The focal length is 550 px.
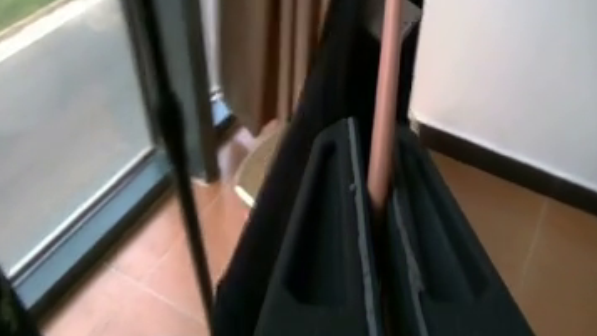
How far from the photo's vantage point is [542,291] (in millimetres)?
1380

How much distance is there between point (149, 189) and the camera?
146.1 cm

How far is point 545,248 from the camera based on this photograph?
147.3 cm

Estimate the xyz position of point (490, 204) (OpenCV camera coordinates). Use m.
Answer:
(0.580, 0.109, 1.587)

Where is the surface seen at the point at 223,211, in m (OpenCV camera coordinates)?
(-0.215, 0.123, 1.560)

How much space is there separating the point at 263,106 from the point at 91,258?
0.583m

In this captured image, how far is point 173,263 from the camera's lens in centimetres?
143.0

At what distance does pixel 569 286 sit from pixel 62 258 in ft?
4.265

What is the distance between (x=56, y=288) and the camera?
1.308 m

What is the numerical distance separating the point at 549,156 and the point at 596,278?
35.5cm

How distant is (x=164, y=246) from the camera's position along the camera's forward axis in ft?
4.802

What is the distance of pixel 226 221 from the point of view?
5.052 feet

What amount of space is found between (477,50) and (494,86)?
0.371 ft

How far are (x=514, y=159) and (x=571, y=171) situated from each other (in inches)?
6.34

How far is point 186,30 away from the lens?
3.325ft

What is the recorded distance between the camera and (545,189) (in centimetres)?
156.8

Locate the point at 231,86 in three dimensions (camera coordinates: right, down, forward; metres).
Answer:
(-0.159, -0.198, 1.292)

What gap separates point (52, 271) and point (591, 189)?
1.446 metres
